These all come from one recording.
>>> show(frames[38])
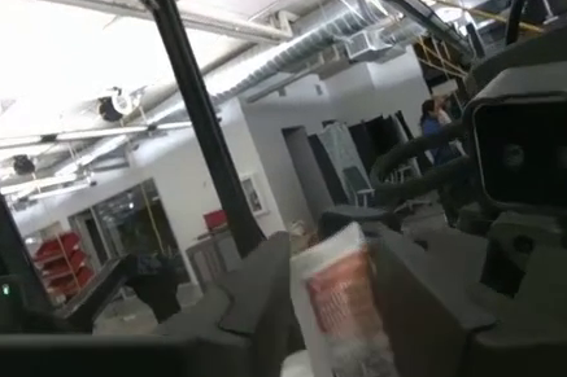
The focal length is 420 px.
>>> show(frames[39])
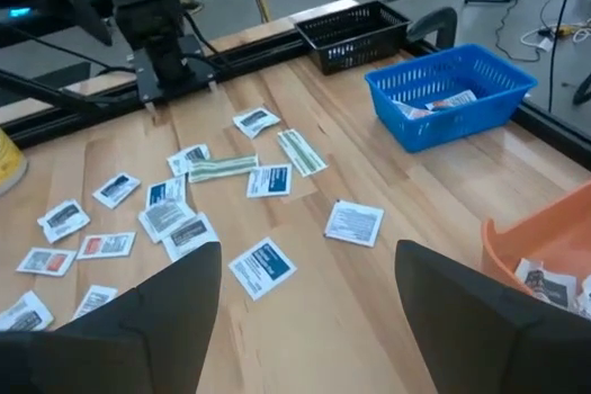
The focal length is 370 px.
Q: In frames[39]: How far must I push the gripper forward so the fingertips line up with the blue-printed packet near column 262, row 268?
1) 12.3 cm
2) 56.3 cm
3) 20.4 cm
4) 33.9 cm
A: 3
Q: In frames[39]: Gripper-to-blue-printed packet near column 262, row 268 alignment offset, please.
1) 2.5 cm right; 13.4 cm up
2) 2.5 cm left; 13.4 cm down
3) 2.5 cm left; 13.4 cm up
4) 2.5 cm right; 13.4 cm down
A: 2
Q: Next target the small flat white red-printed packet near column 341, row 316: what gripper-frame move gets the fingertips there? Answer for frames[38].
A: 0.0 cm right; 1.0 cm down; 1.6 cm back
